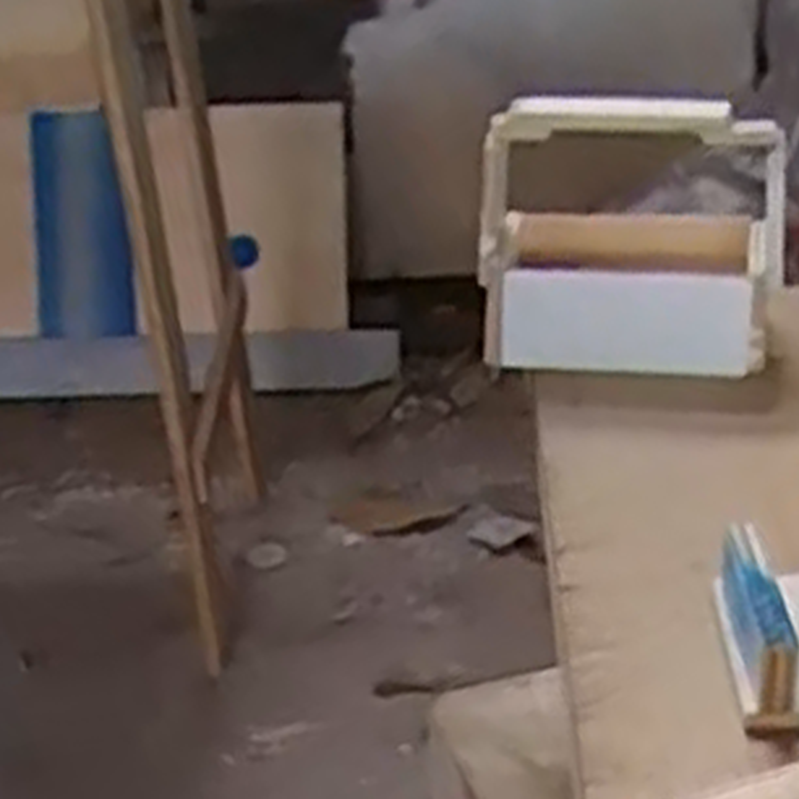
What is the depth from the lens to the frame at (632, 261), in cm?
88.3
